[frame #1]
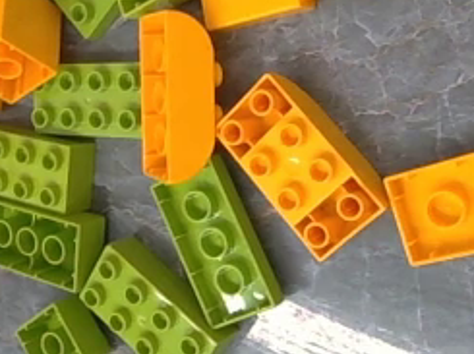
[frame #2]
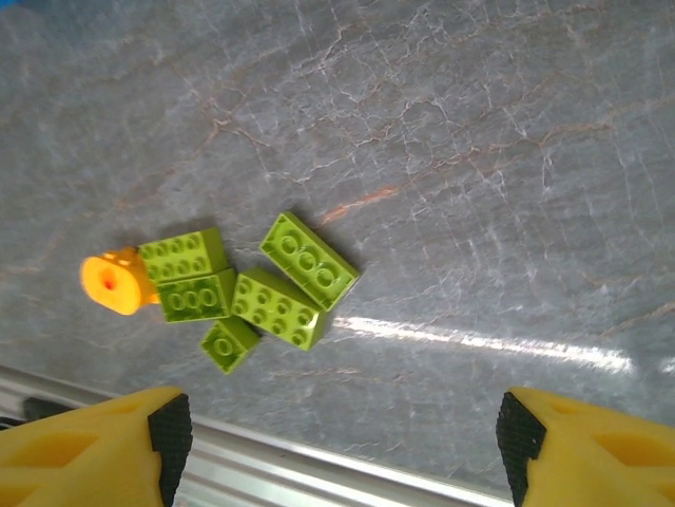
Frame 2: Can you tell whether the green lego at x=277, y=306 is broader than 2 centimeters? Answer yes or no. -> yes
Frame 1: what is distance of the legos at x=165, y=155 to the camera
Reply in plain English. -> From where the picture was taken, the legos at x=165, y=155 is about 28.2 centimeters away.
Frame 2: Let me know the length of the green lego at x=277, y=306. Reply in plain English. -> A ruler laid along the green lego at x=277, y=306 would read about 6.7 centimeters.
